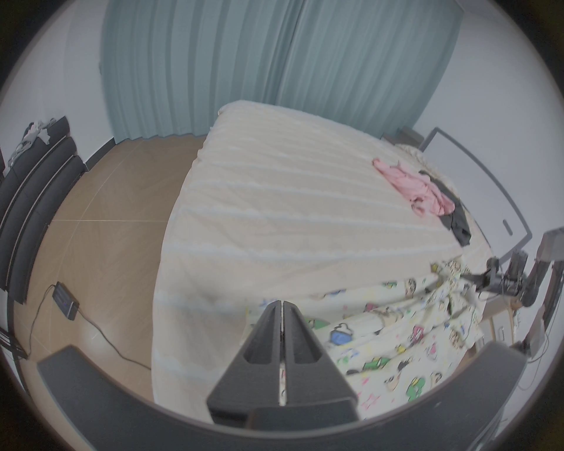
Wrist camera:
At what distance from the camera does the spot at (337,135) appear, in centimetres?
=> 72.0 cm
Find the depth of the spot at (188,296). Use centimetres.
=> 15.7 cm
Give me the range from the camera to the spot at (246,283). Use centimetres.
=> 18.6 cm
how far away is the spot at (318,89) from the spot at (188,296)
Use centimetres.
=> 159.7 cm
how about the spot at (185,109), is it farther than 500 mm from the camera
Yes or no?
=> yes
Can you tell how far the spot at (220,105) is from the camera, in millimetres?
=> 1070 mm
